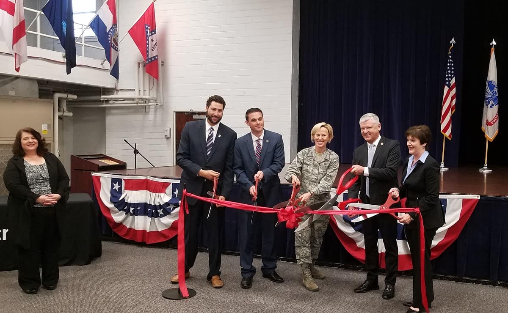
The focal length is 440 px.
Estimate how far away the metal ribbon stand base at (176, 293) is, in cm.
328.7
